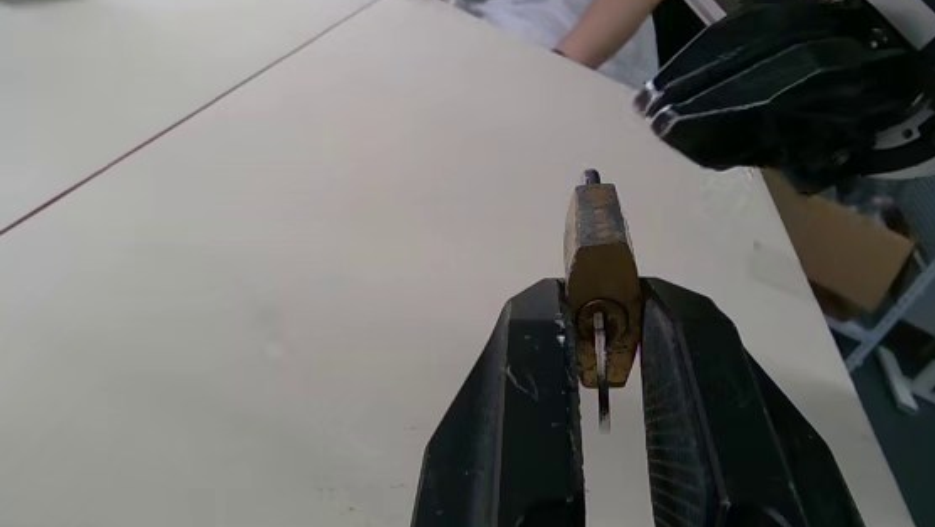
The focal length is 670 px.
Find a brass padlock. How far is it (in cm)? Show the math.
Position in the image: (601, 283)
Endpoints: (565, 289), (638, 276)
Apparent span = √((638 - 565)² + (289 - 276)²) = 74 px
Physical span ≈ 1.1 cm
Depth = focal length × physical span / apparent span = 670 × 1.1 / 74 = 10.0 cm
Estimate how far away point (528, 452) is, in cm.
6.2
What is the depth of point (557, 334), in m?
0.079
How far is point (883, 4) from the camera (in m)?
0.147
